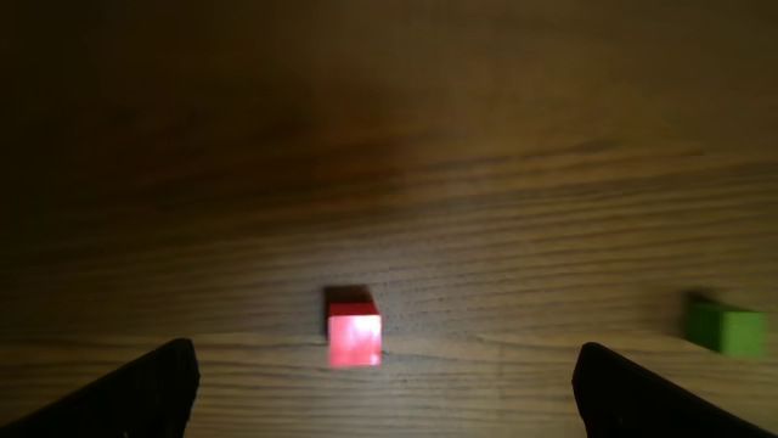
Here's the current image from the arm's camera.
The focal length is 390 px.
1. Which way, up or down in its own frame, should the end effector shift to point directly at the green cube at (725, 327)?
down
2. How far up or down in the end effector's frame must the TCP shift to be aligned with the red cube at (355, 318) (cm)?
6.0 centimeters down
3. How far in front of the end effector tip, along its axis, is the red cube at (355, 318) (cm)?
8.8 centimeters
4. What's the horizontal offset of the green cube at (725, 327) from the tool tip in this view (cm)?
20.4 centimeters to the right
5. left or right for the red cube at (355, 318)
left
